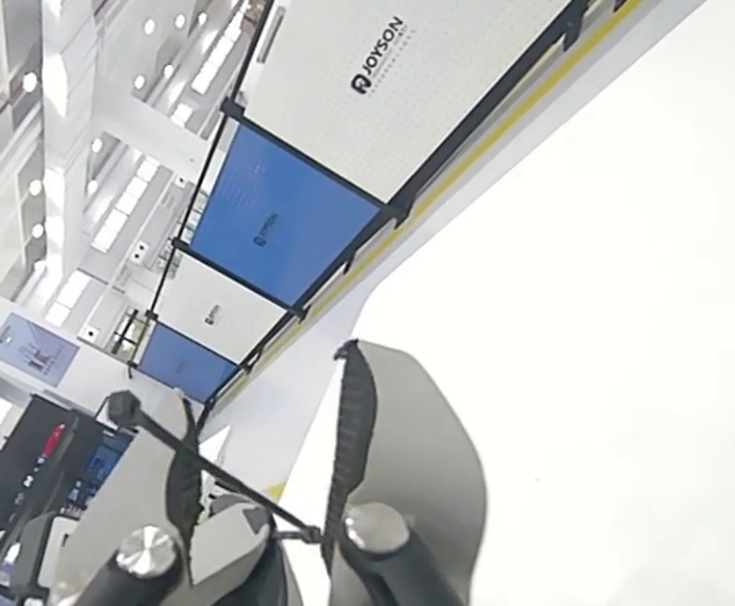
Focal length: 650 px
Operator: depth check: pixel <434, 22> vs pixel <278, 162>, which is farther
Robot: pixel <278, 162>
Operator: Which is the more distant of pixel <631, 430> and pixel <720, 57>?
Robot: pixel <720, 57>
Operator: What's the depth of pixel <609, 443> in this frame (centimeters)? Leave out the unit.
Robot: 27.1
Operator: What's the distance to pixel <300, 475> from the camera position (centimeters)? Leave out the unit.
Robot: 60.3
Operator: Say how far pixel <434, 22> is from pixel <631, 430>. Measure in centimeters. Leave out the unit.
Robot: 255.8
